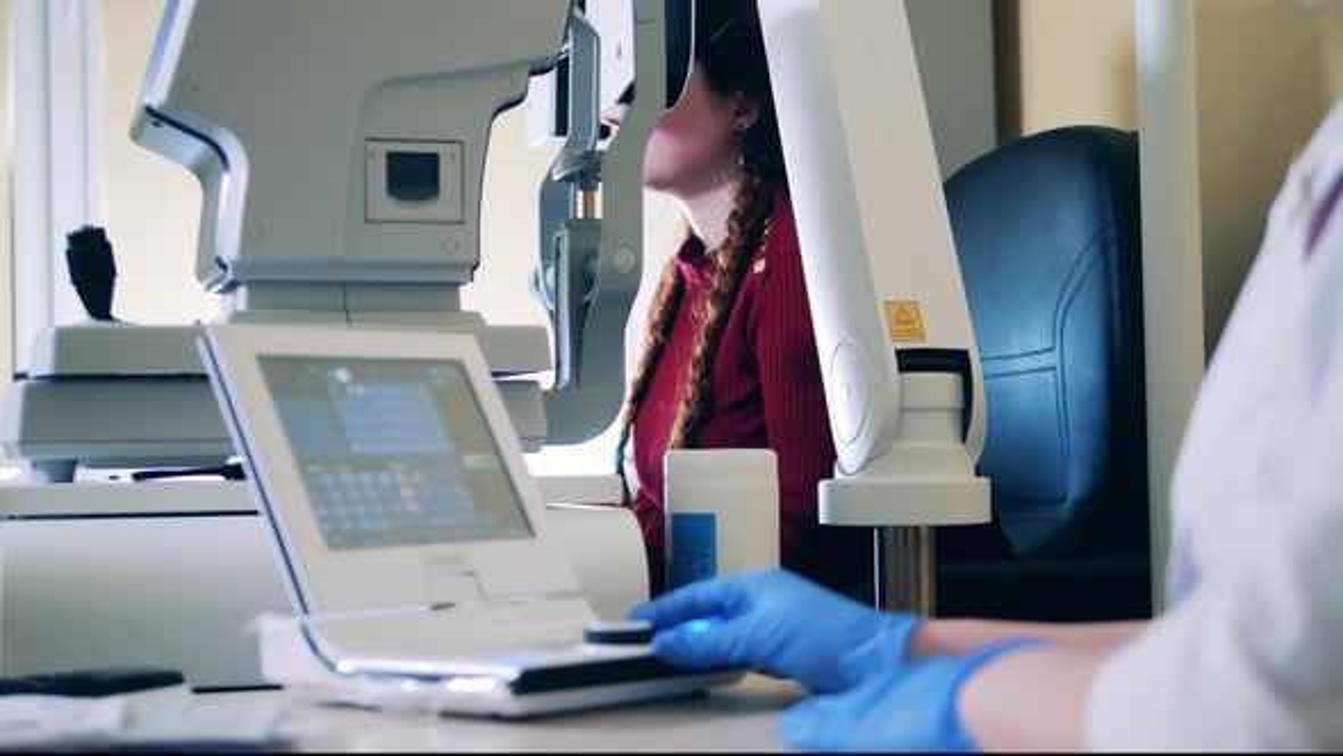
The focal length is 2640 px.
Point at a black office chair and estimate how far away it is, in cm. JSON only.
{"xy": [1052, 381], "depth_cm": 264.9}
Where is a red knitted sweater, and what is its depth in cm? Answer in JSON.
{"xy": [752, 404], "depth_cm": 281.2}
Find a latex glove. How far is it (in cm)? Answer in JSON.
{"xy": [772, 629], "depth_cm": 168.8}
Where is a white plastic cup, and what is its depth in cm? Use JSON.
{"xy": [720, 513], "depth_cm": 199.0}
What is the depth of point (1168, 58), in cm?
234.2
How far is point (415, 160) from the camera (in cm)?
215.8
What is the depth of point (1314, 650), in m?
1.428
